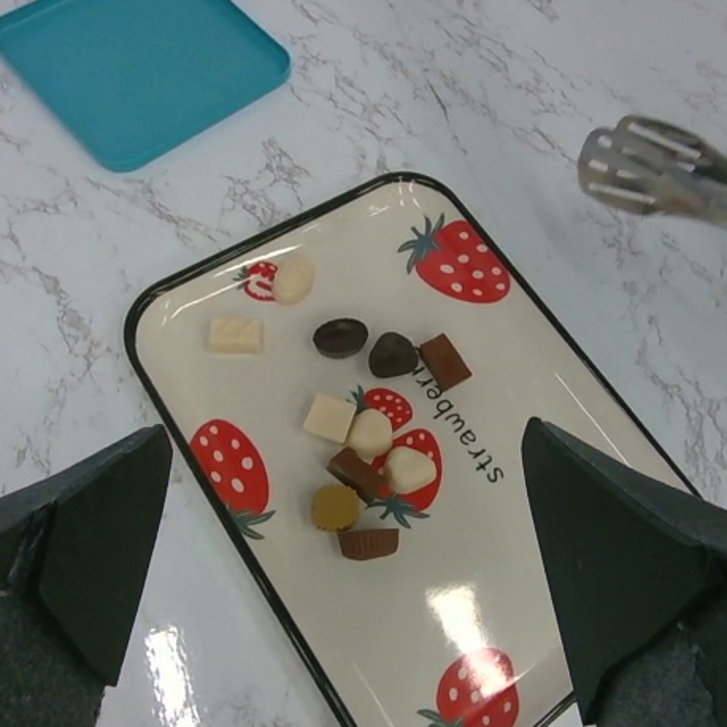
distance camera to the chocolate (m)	0.39
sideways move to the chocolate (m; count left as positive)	-0.01
